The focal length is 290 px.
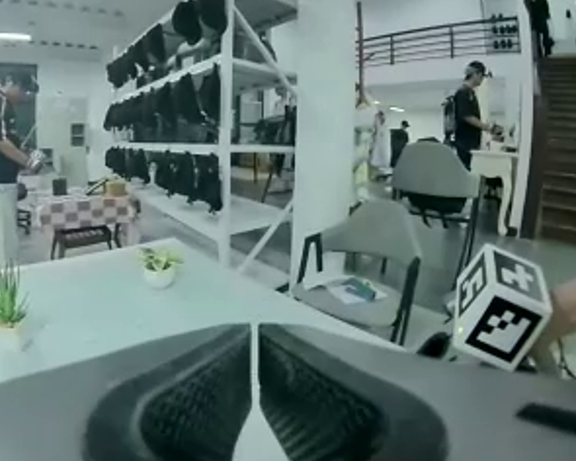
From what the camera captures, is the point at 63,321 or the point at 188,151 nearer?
the point at 63,321

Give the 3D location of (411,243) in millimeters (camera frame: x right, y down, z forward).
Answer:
(545, 65, 1295)

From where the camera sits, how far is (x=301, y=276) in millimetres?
1397

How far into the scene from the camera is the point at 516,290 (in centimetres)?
21.8

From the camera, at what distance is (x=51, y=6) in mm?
2438

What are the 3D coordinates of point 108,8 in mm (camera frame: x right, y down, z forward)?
(-2424, -2981, 2848)

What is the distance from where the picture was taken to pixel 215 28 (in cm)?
112.0

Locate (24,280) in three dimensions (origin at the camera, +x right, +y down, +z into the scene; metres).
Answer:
(-0.550, 0.130, 0.489)

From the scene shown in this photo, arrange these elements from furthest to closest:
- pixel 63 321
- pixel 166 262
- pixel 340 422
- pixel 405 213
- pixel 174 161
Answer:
1. pixel 174 161
2. pixel 405 213
3. pixel 166 262
4. pixel 63 321
5. pixel 340 422

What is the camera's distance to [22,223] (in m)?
2.89

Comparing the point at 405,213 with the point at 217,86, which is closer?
the point at 217,86

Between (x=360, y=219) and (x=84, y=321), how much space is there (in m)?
1.28

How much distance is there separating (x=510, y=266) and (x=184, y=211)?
5.504 ft

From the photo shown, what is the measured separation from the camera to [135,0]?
2764mm

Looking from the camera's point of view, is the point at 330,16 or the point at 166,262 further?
the point at 330,16

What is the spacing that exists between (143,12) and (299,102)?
139.59 inches

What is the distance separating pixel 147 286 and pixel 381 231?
1133 millimetres

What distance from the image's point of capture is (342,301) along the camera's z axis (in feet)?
3.90

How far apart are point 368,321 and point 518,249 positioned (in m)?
2.04

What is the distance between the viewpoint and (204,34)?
138.3cm

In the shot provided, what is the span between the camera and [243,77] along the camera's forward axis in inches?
60.38

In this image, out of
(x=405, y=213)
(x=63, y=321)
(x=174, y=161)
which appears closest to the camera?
(x=63, y=321)

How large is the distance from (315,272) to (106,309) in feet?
3.83
